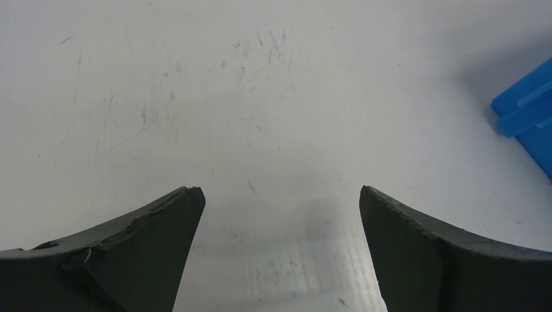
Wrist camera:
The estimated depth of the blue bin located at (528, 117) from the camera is 20.8 centimeters.
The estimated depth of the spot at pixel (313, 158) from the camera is 21.8 centimeters.
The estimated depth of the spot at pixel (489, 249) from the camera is 6.8 centimeters.
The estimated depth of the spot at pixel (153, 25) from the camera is 25.6 centimeters.
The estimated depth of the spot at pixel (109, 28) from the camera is 25.3 centimeters.
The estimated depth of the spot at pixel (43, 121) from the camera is 22.0 centimeters.
